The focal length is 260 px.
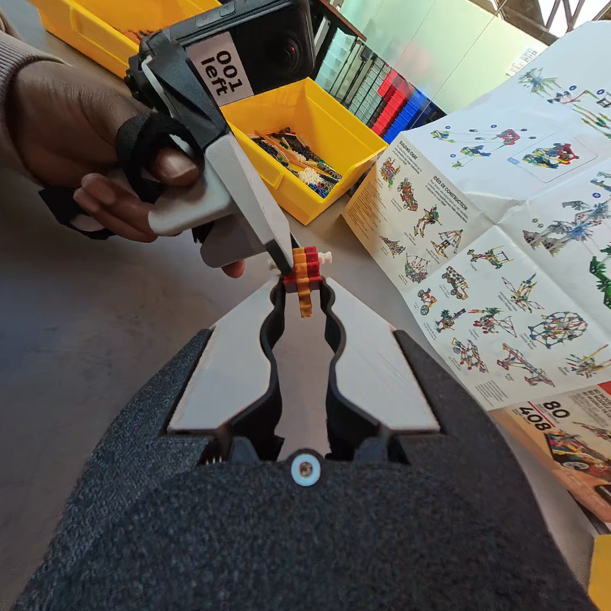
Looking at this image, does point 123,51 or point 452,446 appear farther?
point 123,51

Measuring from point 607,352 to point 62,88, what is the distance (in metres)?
0.450

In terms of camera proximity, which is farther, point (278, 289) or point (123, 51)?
point (123, 51)

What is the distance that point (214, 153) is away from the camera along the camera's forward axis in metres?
0.113

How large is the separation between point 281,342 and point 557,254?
0.298 meters

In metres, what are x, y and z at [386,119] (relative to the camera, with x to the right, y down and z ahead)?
(1.374, -3.168, 4.367)

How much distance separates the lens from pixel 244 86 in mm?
183

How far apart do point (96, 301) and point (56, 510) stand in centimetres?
11.6

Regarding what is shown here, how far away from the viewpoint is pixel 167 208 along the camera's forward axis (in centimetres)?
12.8

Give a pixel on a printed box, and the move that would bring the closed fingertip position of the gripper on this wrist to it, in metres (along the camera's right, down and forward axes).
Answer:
[562, 446], offset (0.298, 0.178, 0.145)

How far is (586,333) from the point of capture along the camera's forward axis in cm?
25.0

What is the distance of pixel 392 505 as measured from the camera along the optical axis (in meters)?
0.047

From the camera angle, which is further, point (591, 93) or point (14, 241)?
point (591, 93)

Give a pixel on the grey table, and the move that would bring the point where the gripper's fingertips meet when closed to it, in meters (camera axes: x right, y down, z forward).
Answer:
[82, 330], offset (-0.140, 0.030, 0.008)

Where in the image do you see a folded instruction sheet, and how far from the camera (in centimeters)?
(495,264), 30.1 centimeters

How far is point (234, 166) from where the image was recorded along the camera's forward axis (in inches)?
4.42

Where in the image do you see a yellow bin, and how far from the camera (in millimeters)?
[330,132], 521 millimeters

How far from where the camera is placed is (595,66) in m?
0.323

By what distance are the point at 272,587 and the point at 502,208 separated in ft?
1.242

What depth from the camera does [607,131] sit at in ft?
0.962

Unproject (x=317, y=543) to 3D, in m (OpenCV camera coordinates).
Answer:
(0.002, 0.039, 0.043)
